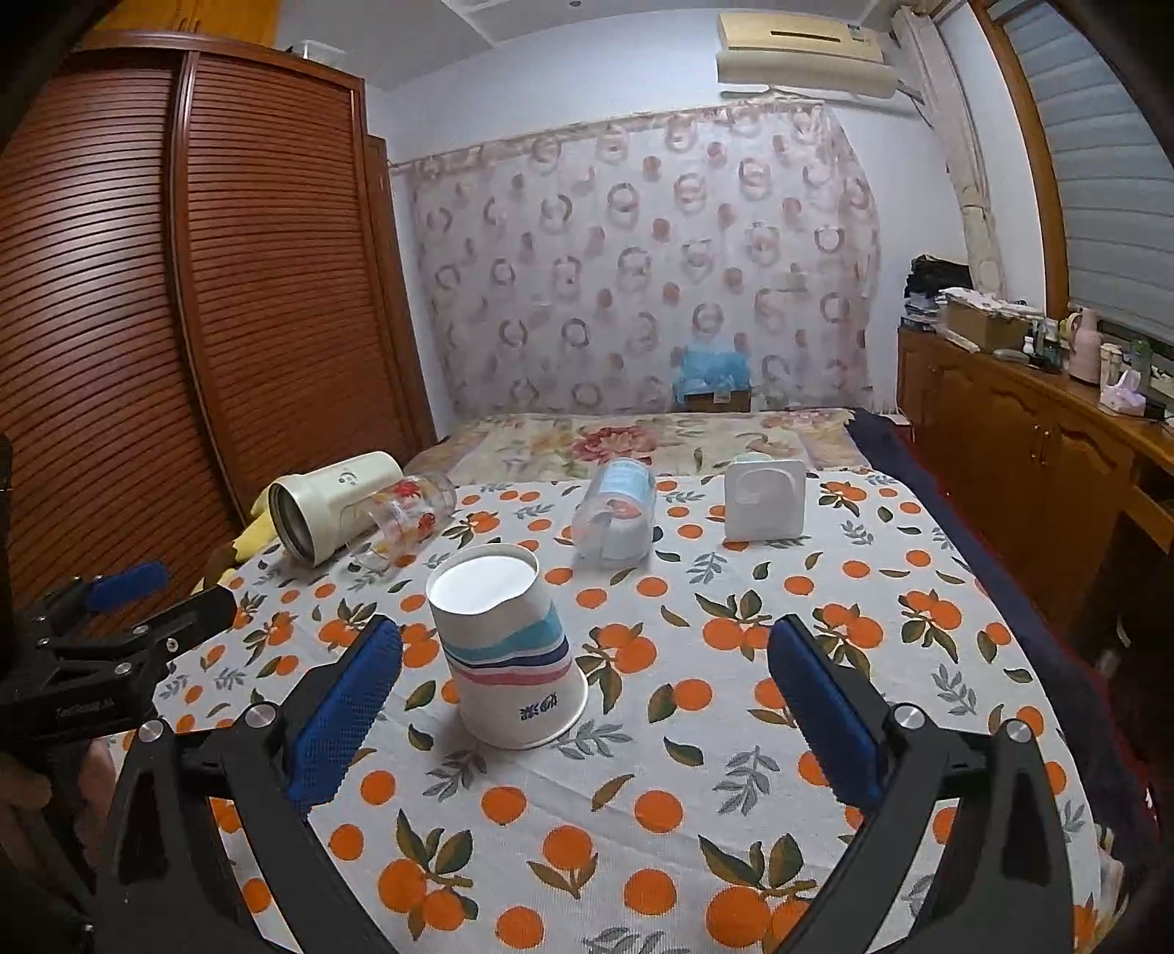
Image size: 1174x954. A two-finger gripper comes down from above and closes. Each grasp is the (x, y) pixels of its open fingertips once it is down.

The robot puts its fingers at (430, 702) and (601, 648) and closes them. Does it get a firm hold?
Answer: No

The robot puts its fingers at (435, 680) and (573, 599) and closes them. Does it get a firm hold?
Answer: Yes

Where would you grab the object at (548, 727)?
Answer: [[424, 656], [577, 608]]

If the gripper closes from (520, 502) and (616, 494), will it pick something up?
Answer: No

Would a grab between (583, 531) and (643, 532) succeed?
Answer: No

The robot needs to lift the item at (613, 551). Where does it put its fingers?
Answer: [[573, 510], [677, 510]]

